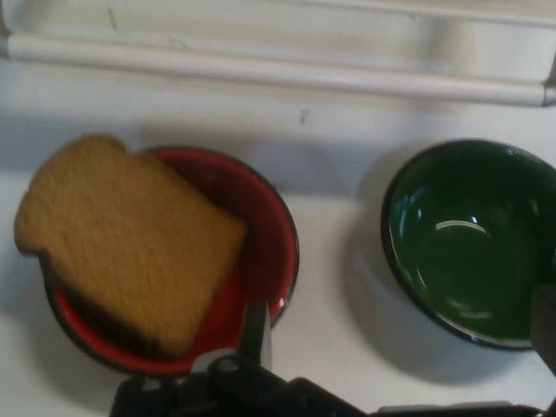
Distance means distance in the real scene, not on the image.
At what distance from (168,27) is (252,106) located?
0.381 ft

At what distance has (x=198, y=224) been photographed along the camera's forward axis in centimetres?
39.4

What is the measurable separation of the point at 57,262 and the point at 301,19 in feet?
1.080

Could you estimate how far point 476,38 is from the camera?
560mm

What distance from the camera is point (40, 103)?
48.6 cm

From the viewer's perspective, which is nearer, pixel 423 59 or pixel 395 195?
pixel 395 195

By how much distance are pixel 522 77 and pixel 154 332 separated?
401mm

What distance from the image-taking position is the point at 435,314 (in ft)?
1.242

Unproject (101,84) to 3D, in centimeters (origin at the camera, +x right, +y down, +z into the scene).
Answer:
(-14.7, -10.3, 50.0)

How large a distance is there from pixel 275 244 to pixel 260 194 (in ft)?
0.118

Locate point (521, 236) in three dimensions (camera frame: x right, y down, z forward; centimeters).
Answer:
(18.6, 2.2, 45.3)

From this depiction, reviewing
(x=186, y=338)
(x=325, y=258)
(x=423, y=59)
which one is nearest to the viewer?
(x=186, y=338)

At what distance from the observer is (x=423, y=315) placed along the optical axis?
1.398ft

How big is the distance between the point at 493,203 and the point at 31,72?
0.388 m

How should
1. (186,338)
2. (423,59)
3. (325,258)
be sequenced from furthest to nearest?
(423,59)
(325,258)
(186,338)

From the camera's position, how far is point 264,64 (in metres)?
0.374

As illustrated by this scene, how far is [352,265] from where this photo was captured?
44.1 centimetres

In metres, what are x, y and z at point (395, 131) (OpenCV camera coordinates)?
(0.100, -0.065, 0.504)

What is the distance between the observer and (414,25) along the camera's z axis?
561 millimetres

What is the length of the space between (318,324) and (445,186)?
0.143 metres

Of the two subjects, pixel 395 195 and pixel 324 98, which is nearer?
pixel 395 195

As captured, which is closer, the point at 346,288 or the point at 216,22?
the point at 346,288

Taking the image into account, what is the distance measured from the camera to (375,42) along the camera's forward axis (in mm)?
550
